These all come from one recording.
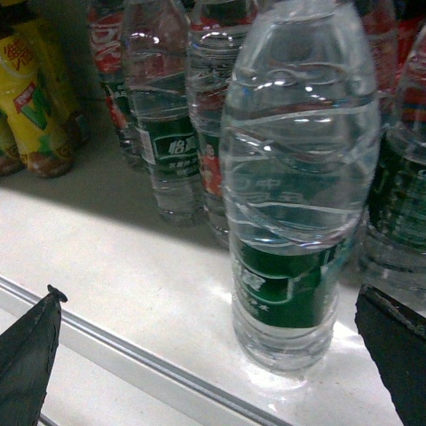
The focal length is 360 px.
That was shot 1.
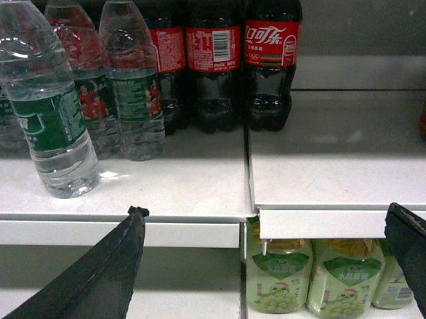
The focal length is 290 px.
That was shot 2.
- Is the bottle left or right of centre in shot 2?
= left
